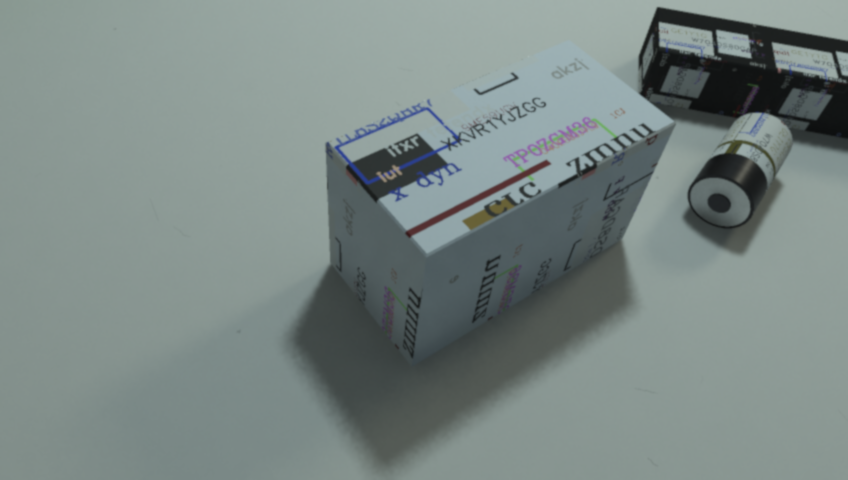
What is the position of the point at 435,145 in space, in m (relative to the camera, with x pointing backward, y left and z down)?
(-0.282, -0.004, -0.037)

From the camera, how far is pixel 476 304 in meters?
0.30

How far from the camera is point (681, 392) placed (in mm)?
312

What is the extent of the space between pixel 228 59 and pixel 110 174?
0.11 m

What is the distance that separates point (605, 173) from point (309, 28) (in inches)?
9.48

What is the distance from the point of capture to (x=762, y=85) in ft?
1.34

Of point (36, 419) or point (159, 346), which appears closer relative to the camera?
point (36, 419)

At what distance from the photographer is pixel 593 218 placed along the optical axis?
31.9cm

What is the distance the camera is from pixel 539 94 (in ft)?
1.00

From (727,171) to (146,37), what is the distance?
0.34 meters

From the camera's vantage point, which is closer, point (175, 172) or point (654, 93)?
point (175, 172)

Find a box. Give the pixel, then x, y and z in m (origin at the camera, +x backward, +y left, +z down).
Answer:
(487, 193), at (-0.268, -0.024, -0.017)

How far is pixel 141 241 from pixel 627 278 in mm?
232

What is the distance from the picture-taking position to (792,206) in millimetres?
388

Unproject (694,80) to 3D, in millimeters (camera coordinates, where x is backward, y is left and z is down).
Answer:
(-415, -156, -92)

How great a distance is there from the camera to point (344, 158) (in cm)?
27.4

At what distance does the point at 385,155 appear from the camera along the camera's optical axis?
10.88 inches

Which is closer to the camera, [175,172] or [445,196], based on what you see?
[445,196]
